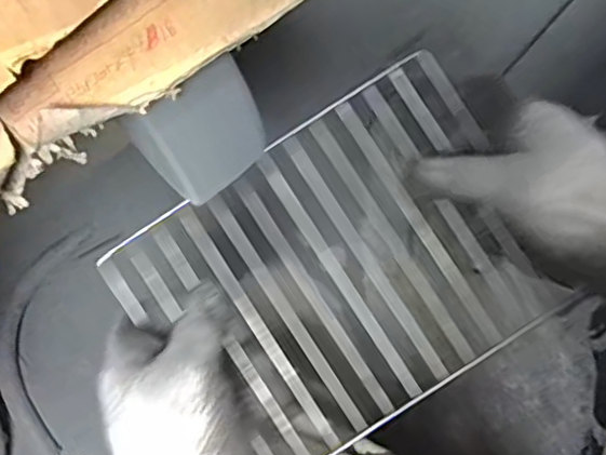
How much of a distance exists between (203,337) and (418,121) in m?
0.19

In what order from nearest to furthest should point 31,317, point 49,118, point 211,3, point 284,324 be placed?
point 49,118, point 211,3, point 284,324, point 31,317

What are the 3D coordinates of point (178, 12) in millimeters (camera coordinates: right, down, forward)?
(-50, -87, 273)

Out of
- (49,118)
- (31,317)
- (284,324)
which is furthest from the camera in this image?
(31,317)

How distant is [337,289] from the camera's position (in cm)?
42.9

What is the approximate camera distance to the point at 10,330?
920 mm

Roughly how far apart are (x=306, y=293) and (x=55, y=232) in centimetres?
64.1

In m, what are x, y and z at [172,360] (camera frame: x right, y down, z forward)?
(-0.073, 0.074, 0.375)

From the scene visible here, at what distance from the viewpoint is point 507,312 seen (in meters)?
0.43

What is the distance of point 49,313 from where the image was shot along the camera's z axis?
0.94 meters

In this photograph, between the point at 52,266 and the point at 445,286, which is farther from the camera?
the point at 52,266

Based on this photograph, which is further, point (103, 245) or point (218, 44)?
point (103, 245)

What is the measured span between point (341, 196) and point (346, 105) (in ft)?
0.19

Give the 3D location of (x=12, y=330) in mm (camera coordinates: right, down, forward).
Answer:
(-401, 142, 921)

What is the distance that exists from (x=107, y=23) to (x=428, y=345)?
0.903ft

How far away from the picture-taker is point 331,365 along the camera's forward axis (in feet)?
1.40

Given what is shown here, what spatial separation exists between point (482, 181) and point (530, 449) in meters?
0.66

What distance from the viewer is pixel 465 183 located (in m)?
0.39

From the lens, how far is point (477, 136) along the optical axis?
1.416 feet

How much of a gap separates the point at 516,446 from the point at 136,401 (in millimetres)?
706

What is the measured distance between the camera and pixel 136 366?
15.40 inches

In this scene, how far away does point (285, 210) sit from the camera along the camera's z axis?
1.411 feet

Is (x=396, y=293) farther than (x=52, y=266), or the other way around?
(x=52, y=266)
